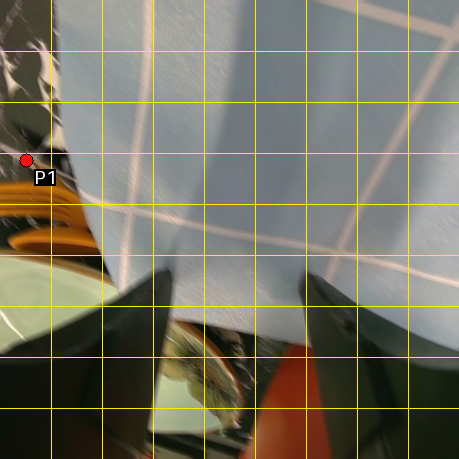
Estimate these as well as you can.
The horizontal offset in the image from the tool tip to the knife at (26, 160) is 9 cm left.
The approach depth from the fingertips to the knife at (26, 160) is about 5 cm.
